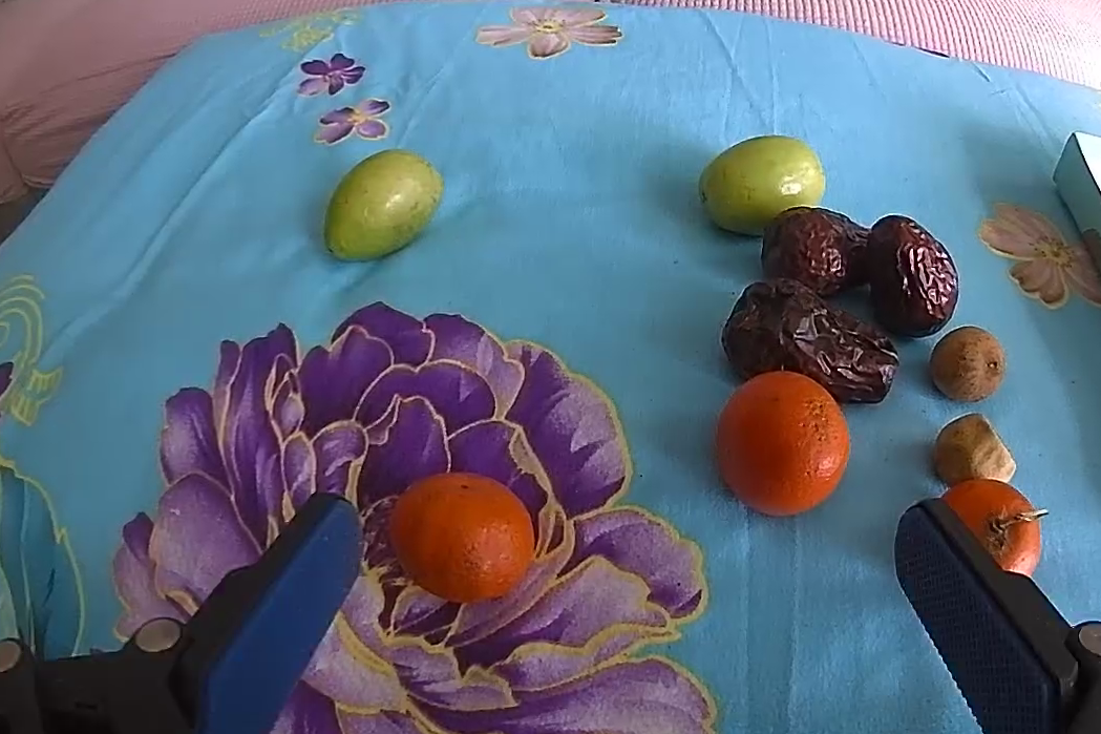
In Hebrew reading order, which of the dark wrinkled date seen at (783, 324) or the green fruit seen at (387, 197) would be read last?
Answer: the green fruit
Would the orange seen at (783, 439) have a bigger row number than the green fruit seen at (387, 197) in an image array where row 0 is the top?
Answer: yes
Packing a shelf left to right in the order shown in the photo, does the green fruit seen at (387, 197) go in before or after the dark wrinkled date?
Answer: before
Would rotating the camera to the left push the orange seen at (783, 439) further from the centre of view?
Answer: yes
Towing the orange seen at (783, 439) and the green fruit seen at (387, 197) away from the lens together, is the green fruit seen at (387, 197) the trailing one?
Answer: no
